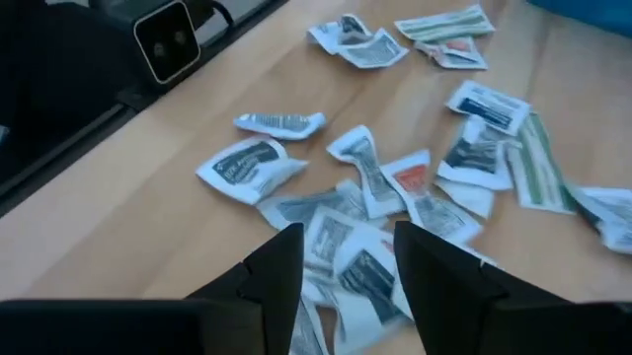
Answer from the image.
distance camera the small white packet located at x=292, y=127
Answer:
Roughly 20.6 cm.
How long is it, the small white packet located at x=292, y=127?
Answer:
close to 5.4 cm
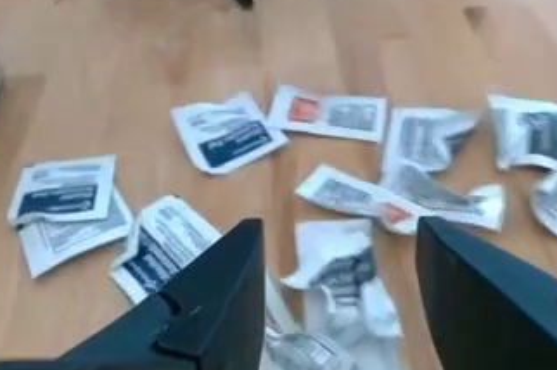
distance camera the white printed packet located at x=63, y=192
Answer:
Roughly 28.2 cm.
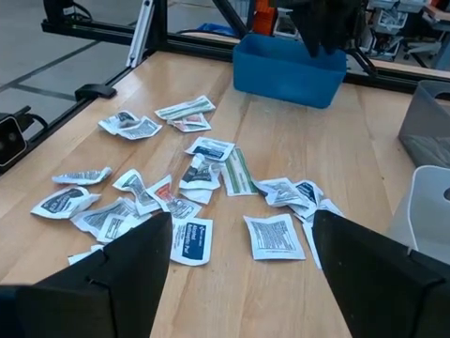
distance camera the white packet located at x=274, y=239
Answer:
Roughly 27.9 cm.
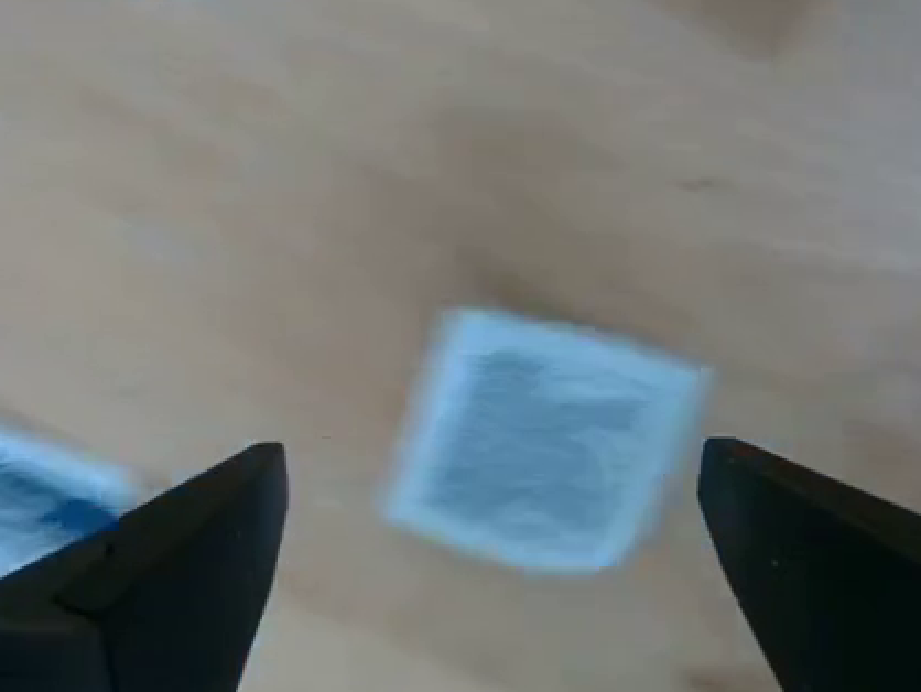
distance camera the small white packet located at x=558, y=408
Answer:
Roughly 14.6 cm.
